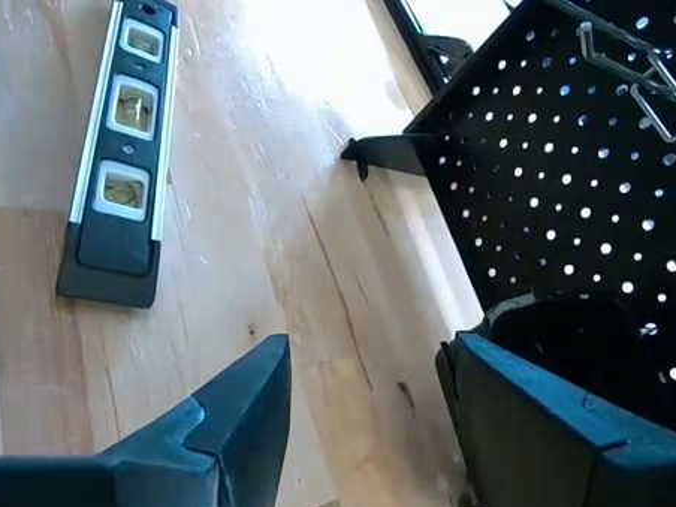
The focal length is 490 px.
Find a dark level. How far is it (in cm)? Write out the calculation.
Pixel: (121, 157)
Edges: (85, 144), (166, 156)
Size in the image = √((166 − 85)² + (156 − 144)²) = 82 px
True size ≈ 3.9 cm
Depth = focal length × true size ÷ size in the image = 490 × 3.9 ÷ 82 = 23.3 cm
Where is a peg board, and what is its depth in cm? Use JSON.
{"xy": [619, 195], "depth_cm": 27.6}
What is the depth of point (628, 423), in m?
0.064
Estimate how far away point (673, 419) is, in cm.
24.5
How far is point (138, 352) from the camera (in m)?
0.213
